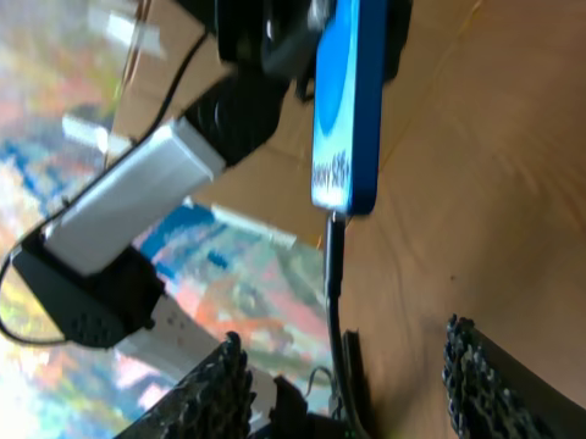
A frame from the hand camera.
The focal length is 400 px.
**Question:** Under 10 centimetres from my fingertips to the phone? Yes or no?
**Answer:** Yes.

